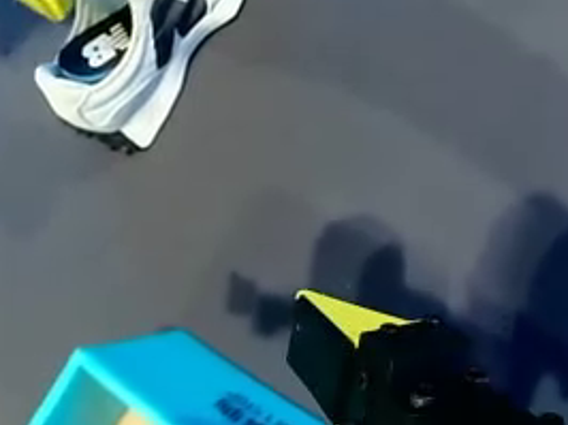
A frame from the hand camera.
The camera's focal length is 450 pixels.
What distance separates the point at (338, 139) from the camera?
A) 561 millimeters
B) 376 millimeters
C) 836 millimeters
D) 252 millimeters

B

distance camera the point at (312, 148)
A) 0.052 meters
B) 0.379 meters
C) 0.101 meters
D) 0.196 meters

B

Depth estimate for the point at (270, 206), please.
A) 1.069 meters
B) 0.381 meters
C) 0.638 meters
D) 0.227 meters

B

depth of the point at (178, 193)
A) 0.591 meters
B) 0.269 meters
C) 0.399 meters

C

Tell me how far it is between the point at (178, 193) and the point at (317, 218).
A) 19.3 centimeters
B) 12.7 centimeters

B

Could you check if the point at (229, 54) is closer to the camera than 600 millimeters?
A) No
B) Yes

B

